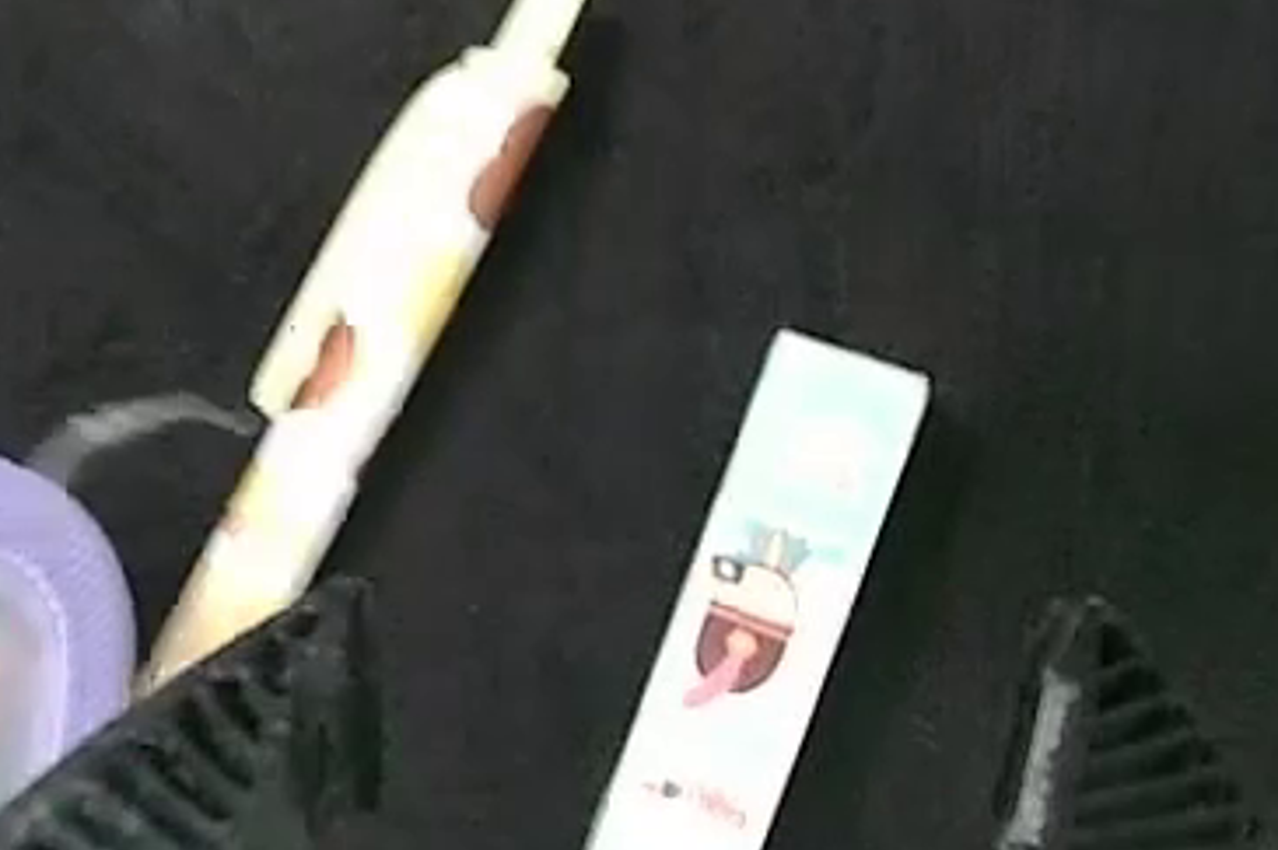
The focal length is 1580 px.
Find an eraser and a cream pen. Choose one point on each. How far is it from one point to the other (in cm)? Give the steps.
Eraser: pixel (831, 428), depth ≈ 18.1 cm
Cream pen: pixel (393, 264), depth ≈ 19.1 cm
Gap in the image plane ≈ 5.4 cm
Depth gap = 19.1 − 18.1 = 1.0 cm
Total distance = √(gap in the image plane² + depth gap²) = √(5.4² + 1.0²) = 5.5 cm
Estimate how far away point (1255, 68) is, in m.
0.180
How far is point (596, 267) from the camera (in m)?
0.194
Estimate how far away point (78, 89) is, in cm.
20.7
